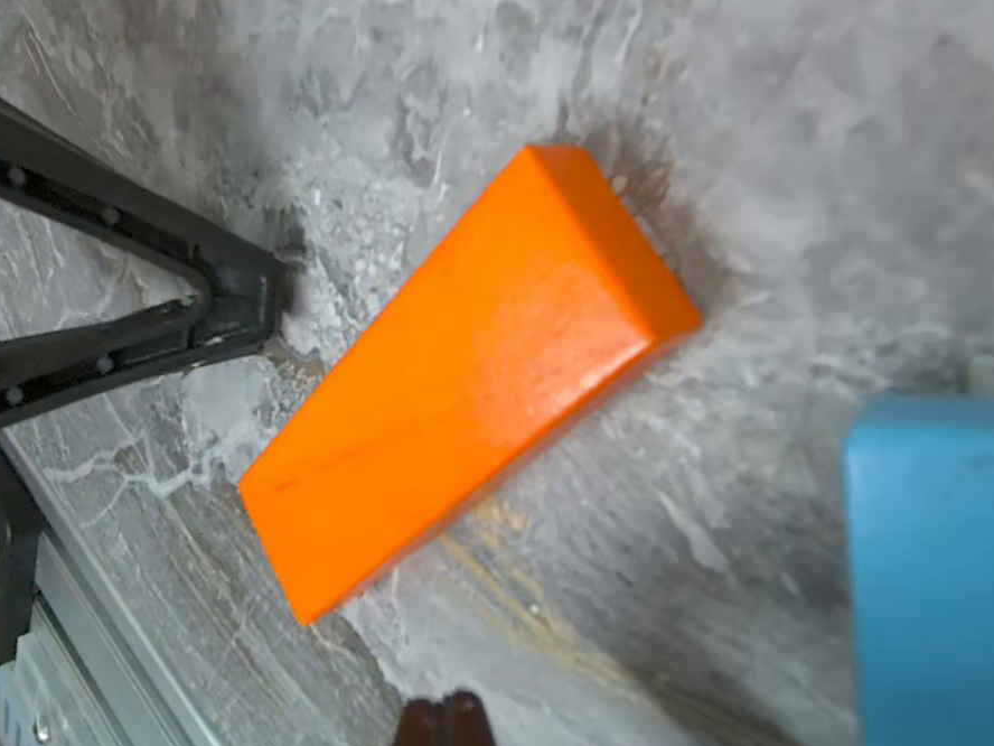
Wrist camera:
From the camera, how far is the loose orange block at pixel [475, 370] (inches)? 4in.
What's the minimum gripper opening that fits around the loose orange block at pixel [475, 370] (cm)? 3cm.
